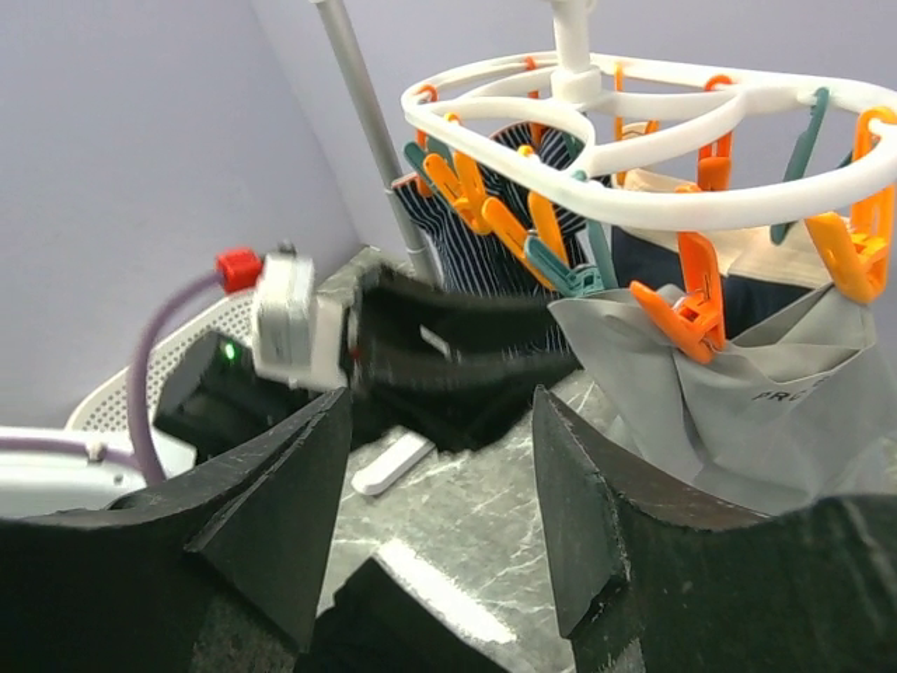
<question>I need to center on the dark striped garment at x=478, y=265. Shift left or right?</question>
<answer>Easy: right.</answer>
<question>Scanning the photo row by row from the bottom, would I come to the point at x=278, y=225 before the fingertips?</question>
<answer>No.</answer>
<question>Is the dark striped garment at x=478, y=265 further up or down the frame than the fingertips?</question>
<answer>In the frame, the dark striped garment at x=478, y=265 appears further up.</answer>
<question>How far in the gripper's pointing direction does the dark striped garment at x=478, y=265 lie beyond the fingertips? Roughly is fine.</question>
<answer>The dark striped garment at x=478, y=265 is 25 cm ahead.</answer>
